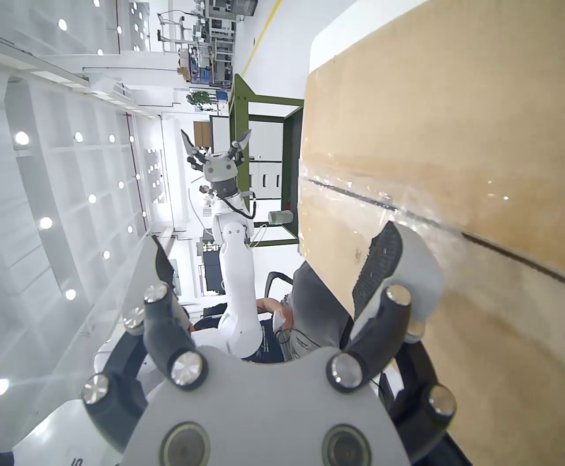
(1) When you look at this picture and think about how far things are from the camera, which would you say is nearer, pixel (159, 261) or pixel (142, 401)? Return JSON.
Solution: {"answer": "pixel (142, 401)"}
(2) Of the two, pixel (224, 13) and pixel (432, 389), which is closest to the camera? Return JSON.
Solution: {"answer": "pixel (432, 389)"}
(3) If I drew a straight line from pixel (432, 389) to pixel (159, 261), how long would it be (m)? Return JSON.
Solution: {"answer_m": 0.117}
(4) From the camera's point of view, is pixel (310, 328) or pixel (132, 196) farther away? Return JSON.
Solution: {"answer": "pixel (132, 196)"}
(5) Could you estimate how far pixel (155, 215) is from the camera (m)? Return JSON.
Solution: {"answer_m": 6.307}
